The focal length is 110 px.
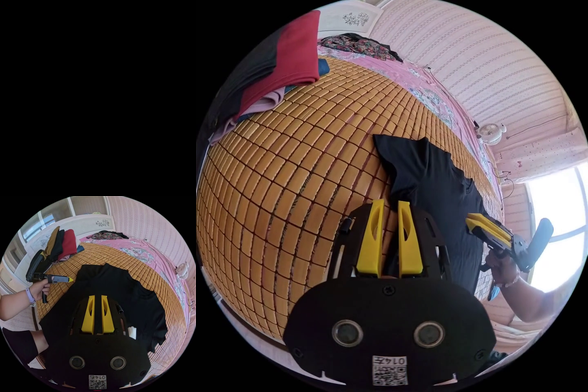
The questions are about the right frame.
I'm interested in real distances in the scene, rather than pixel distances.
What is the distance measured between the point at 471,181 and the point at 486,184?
0.323 metres

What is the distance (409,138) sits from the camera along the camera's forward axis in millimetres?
266

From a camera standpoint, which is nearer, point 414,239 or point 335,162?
point 414,239

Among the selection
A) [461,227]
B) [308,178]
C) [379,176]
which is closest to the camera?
[308,178]

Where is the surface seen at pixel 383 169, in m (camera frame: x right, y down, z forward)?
(-0.018, -0.055, 0.208)

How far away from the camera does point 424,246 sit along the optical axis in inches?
2.86

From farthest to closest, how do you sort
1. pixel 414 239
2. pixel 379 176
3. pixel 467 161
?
pixel 467 161
pixel 379 176
pixel 414 239

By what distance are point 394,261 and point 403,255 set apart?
133mm

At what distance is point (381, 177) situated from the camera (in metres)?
0.203

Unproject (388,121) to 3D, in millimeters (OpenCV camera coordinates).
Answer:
(-13, -187, 239)

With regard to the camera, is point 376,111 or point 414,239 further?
point 376,111

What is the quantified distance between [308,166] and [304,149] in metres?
0.032

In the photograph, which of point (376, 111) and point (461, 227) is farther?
point (461, 227)

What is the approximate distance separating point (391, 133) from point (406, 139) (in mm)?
42

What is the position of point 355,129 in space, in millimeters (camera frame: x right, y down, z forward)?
(-73, -135, 191)

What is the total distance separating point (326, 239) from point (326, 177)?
0.090 metres

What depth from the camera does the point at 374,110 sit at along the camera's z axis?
0.223 metres

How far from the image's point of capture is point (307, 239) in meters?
0.122

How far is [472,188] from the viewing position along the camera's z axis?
0.417 meters

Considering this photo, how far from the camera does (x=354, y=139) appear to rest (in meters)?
0.186

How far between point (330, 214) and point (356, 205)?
0.137ft

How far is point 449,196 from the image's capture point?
12.10 inches

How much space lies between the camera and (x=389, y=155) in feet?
0.715
